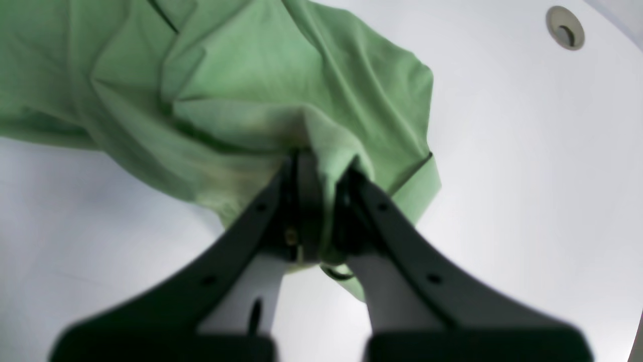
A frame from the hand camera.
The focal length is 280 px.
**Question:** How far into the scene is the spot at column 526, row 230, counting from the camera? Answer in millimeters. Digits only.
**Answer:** 320

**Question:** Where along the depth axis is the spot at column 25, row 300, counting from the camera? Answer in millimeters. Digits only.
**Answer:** 239

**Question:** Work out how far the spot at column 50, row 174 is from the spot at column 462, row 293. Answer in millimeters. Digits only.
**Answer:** 348

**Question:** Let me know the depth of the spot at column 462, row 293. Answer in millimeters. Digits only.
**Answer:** 54

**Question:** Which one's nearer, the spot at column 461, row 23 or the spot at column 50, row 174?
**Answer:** spot at column 50, row 174

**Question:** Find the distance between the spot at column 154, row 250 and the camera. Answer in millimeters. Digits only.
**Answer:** 262

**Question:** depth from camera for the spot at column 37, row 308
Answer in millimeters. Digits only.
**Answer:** 240

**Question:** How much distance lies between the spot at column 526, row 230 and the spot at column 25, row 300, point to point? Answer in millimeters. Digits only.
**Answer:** 510

